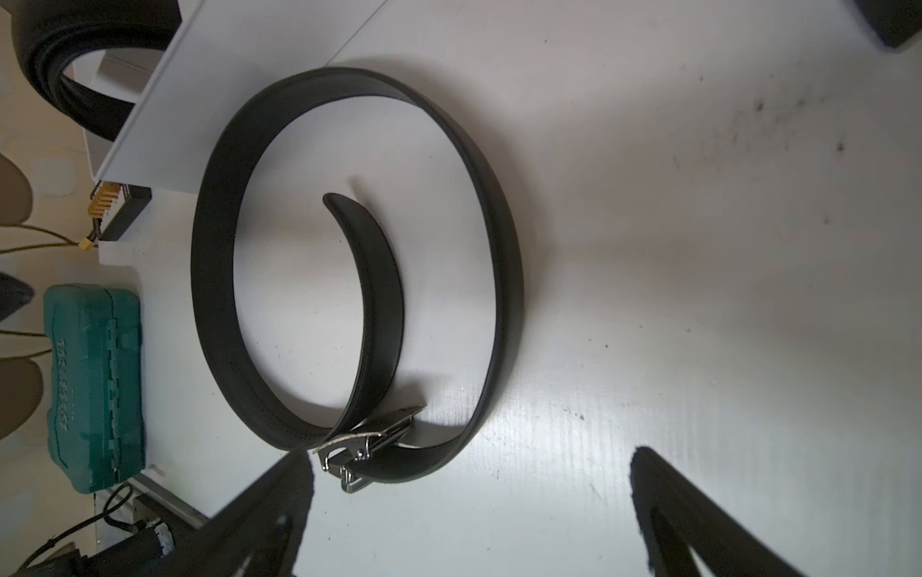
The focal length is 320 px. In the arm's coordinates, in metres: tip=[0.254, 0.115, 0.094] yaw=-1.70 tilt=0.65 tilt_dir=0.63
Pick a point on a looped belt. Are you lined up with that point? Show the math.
Looped belt: pixel (215, 260)
Where the gripper would land if it went straight down: (542, 385)
Offset right in the image ≈ -0.311 m
Offset up in the image ≈ 0.070 m
Image right, in the arm's axes = (cos(yaw), sin(yaw)) = (cos(-1.70), sin(-1.70)) = (-0.129, -0.992)
Image up, in the arm's axes = (-sin(yaw), cos(yaw)) = (0.992, -0.129)
Move = offset right · image right + offset up · image up = -0.311 · (-0.129, -0.992) + 0.070 · (0.992, -0.129) = (0.110, 0.299) m
Target = tip + move = (0.254, 0.115) + (0.110, 0.299) = (0.364, 0.414) m
Distance to move = √(0.110² + 0.299²) = 0.319 m
Lined up (within 0.02 m)? 0.319 ≥ 0.02, so no
